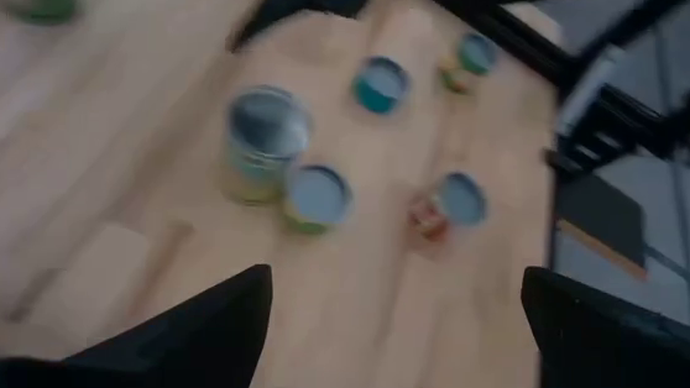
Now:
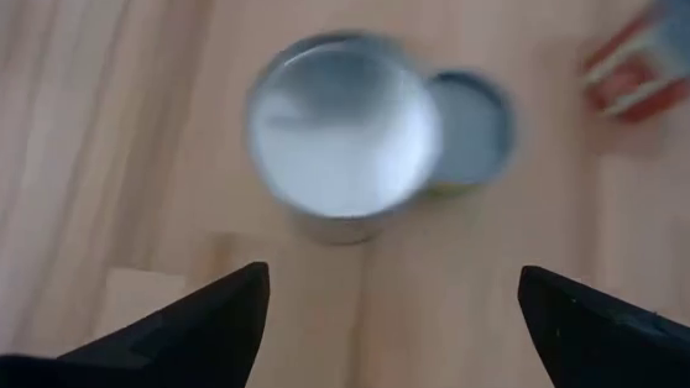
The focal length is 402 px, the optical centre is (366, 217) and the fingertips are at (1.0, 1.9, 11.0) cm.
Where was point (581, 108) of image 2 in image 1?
[406, 222]
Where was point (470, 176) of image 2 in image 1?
[316, 217]
